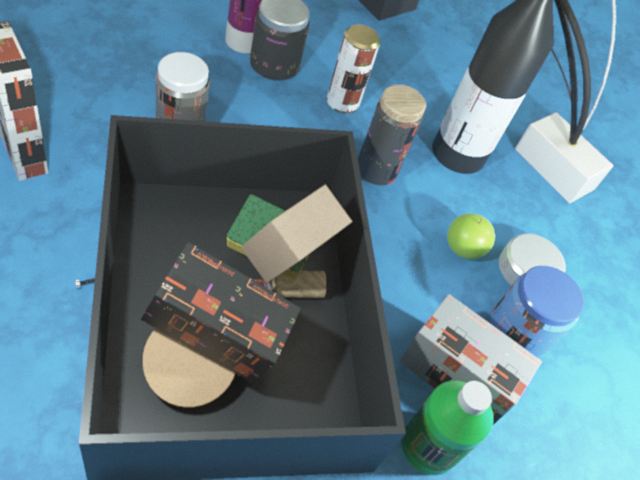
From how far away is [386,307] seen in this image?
898 millimetres

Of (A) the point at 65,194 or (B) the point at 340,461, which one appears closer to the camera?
(B) the point at 340,461

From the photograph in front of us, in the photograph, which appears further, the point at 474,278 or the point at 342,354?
the point at 474,278

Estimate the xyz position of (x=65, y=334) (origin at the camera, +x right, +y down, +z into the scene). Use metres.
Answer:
(-0.288, 0.107, 0.791)

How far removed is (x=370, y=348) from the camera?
2.525 ft

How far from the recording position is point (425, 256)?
95.9 cm

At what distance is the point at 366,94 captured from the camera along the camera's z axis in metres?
1.129

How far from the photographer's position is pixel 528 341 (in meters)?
0.861

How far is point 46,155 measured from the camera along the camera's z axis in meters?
0.931

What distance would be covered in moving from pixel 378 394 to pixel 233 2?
64.9 cm

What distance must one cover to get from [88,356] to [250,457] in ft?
0.604

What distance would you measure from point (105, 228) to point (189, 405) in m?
0.208

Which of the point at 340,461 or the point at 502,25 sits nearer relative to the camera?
the point at 340,461

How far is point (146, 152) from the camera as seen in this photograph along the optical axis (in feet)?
2.898

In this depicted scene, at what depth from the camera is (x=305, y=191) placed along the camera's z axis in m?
0.980

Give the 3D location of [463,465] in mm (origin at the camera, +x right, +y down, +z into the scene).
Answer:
(163, 256, 794)

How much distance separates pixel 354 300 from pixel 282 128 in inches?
9.21
